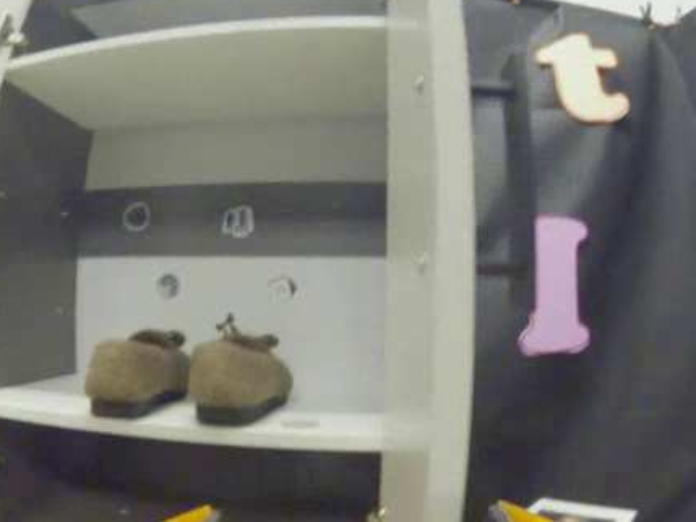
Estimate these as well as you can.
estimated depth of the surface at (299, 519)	0.59 metres
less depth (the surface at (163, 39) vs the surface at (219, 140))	the surface at (163, 39)
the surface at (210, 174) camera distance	0.75 metres
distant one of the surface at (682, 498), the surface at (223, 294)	the surface at (682, 498)
